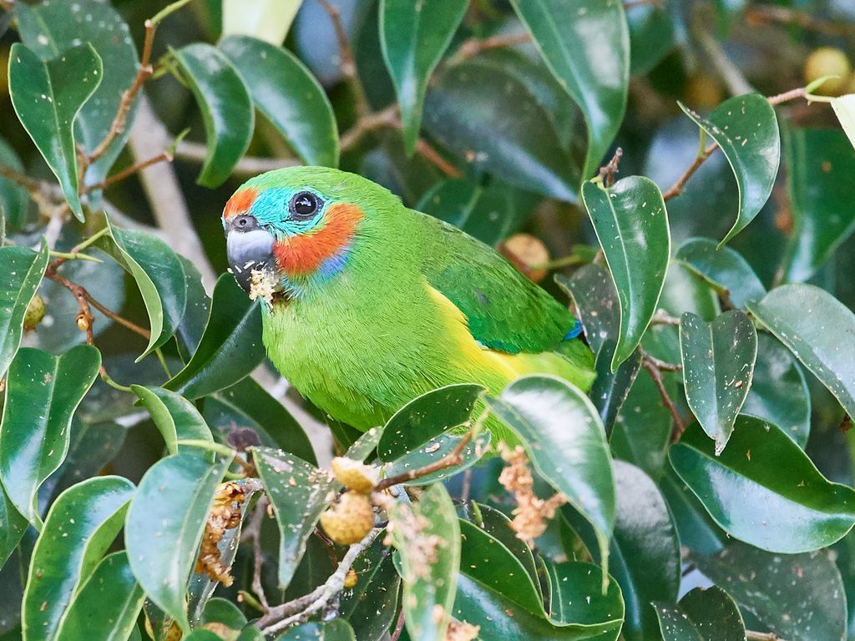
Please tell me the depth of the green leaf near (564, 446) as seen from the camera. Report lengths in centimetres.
about 37.2 centimetres

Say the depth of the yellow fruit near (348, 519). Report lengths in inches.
about 14.8 inches

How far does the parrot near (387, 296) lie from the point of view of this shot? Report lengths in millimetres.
about 505 millimetres

